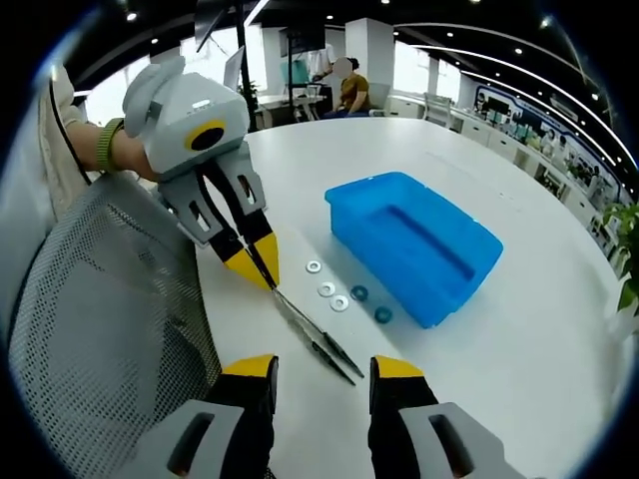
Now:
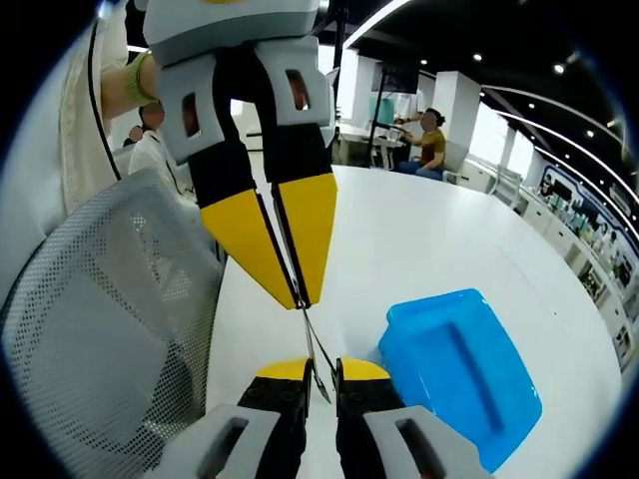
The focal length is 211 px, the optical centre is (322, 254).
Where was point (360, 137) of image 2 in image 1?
[280, 102]
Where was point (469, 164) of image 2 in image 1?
[395, 99]
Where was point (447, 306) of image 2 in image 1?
[380, 190]
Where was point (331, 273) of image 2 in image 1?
[281, 202]
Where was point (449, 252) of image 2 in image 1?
[380, 164]
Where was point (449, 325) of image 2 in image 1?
[391, 207]
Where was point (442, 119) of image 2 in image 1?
[356, 62]
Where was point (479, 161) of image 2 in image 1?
[405, 94]
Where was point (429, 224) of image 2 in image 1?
[357, 149]
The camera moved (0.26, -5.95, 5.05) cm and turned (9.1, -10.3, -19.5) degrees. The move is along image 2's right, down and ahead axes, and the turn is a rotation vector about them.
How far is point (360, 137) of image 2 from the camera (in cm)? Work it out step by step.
In image 1: (280, 102)
Lens distortion: too large to triangulate
Estimated depth ≈ 175.0 cm
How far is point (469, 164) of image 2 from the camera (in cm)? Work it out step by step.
In image 1: (395, 99)
Lens distortion: too large to triangulate
Estimated depth ≈ 240.6 cm
